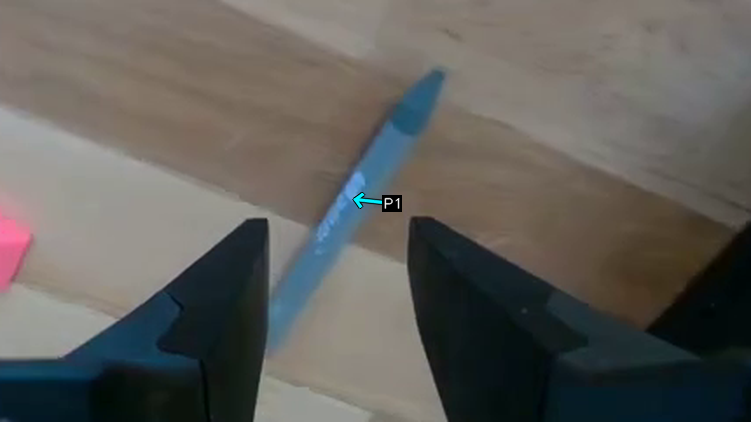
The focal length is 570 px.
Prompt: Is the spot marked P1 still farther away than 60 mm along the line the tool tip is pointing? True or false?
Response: false

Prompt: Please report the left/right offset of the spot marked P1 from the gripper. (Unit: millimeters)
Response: 4 mm to the right

